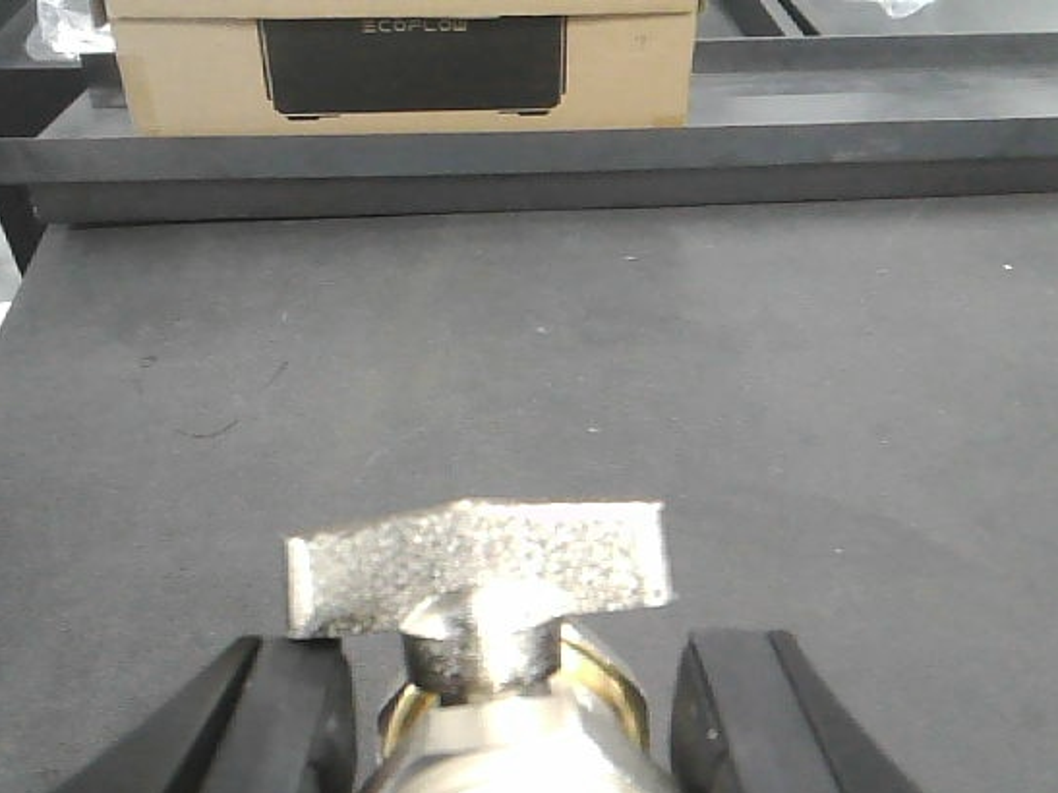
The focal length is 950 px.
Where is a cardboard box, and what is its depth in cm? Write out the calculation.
Pixel: (405, 68)
Edge pixels: (120, 67), (689, 67)
Size in pixels = 689 - 120 = 569 px
True size ≈ 46.3 cm
Depth = focal length * true size / size in pixels = 950 * 46.3 / 569 = 77.3 cm
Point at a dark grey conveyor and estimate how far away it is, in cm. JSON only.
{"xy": [811, 426], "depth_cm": 65.7}
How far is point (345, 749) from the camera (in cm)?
10.4
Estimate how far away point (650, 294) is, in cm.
77.0
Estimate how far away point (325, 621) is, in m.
0.107
